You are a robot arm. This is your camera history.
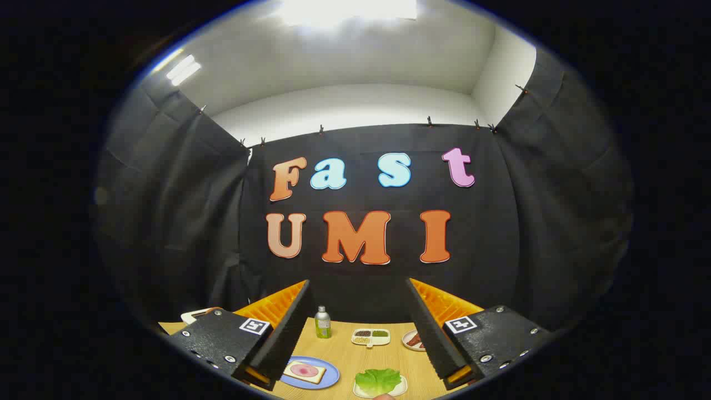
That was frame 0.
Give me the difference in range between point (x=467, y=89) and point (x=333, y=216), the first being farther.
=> Something like 80.3 cm.
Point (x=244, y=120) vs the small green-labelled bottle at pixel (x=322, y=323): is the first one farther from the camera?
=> Yes
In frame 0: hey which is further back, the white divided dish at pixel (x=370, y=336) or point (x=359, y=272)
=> Looks like point (x=359, y=272).
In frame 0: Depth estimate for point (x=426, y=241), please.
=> Roughly 87.7 cm from the viewpoint.
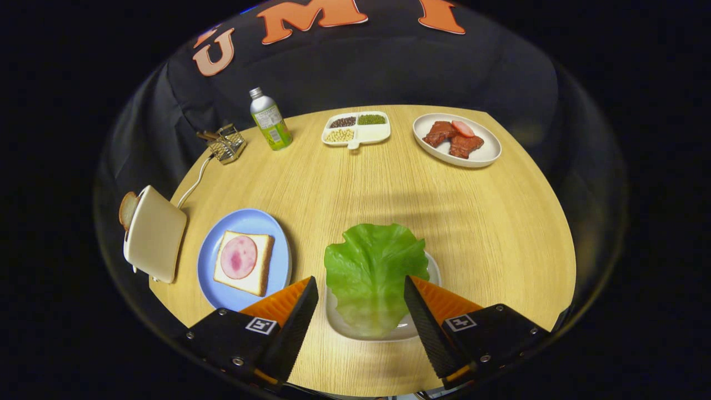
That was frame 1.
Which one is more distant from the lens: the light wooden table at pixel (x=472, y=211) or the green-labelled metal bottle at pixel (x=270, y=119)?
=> The green-labelled metal bottle is farther.
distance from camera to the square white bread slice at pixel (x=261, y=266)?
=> Around 22.0 cm.
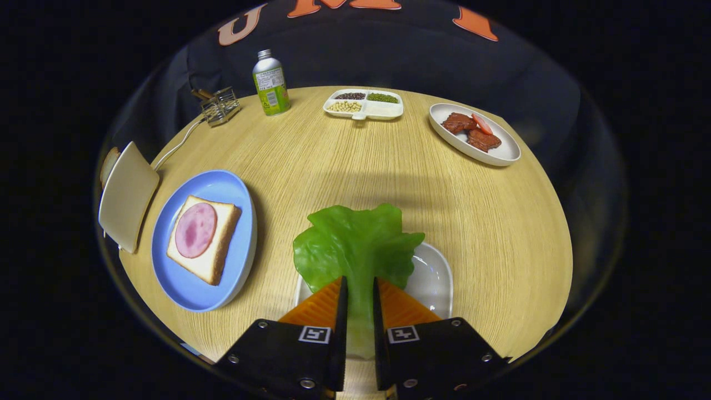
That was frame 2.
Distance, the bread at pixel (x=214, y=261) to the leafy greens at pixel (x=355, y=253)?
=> Just about 15.5 cm.
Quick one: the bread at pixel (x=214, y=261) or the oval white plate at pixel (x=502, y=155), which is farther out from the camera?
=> The oval white plate, it's more distant.
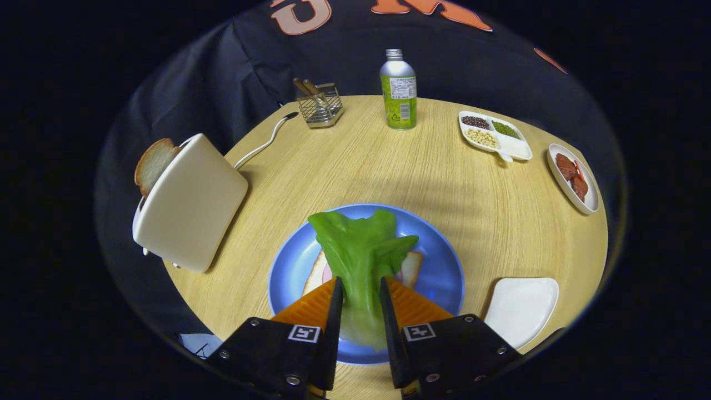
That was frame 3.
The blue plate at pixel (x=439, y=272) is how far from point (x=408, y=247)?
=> It's about 4.7 cm.
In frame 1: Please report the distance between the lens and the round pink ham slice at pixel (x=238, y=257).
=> Roughly 22.4 cm.
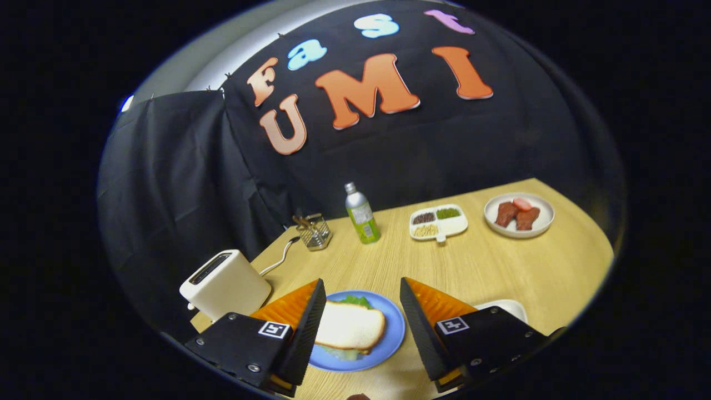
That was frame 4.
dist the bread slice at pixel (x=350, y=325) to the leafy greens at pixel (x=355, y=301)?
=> Roughly 6.3 cm in a straight line.
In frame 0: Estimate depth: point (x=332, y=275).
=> Approximately 92.2 cm.
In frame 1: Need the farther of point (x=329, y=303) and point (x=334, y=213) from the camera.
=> It would be point (x=334, y=213).
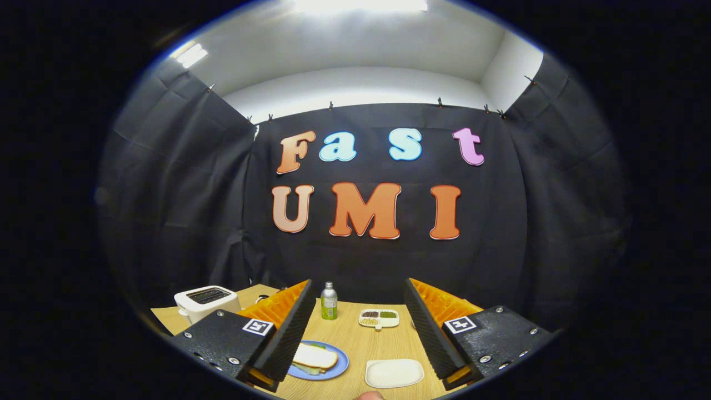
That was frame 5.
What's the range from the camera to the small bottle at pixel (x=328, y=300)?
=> Its depth is about 58.5 cm.
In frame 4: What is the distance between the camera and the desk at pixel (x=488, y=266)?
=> The desk at pixel (x=488, y=266) sits about 27.6 cm away.
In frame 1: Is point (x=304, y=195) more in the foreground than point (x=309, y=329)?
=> No
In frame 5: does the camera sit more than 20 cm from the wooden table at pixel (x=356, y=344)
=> Yes
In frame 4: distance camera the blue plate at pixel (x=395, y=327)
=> I'd say 22.1 cm.
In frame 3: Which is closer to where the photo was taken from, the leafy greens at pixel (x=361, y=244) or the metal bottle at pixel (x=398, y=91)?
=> The leafy greens.
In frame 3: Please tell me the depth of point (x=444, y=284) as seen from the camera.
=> About 15.7 cm from the camera.
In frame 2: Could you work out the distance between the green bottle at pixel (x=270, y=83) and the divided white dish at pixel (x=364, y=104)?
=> Somewhere around 20.5 cm.
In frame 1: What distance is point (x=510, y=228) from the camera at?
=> Roughly 21.9 cm from the viewpoint.
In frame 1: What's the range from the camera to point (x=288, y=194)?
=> Close to 32.4 cm.
